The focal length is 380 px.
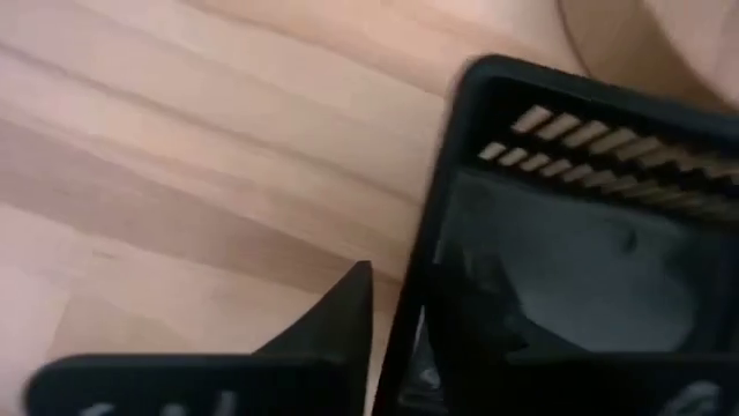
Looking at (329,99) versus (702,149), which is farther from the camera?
(329,99)

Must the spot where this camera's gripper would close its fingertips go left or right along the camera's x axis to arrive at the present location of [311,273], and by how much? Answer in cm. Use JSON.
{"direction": "left", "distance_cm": 3.0}

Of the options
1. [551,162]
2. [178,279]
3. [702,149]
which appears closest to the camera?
[702,149]

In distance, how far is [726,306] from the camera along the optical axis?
5.00 inches

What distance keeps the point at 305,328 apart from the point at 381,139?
0.077 meters

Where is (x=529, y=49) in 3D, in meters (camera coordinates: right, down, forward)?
(0.055, -0.055, 0.128)

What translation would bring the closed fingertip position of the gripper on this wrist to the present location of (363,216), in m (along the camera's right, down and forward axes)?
(-0.012, -0.016, 0.018)

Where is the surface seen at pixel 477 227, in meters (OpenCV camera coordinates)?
(0.037, 0.006, 0.126)

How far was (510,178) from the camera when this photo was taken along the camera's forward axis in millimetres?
122

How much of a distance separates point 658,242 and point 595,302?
0.030 meters

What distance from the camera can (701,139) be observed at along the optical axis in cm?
7.4

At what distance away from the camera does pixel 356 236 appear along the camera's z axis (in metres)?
0.127

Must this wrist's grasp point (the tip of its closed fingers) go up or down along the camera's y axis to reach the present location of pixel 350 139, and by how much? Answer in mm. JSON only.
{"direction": "up", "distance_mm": 42}

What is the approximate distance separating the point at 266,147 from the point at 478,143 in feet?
0.227

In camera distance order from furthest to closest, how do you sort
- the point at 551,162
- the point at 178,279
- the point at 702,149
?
the point at 178,279 → the point at 551,162 → the point at 702,149

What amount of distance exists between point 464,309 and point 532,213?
0.063 meters

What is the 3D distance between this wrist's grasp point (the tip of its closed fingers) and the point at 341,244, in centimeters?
2.7

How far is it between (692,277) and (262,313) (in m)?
0.148

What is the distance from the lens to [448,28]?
12.8cm

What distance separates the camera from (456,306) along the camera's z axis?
0.261 ft

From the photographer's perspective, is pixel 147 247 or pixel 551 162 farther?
pixel 147 247

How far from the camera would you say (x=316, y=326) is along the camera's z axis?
0.220 feet

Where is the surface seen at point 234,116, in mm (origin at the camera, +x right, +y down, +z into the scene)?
(-45, -32, 127)

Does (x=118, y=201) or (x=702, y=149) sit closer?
(x=702, y=149)

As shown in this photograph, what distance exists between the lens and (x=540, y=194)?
124 millimetres

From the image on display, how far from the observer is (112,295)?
12.6 cm

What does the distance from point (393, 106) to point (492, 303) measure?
75 mm
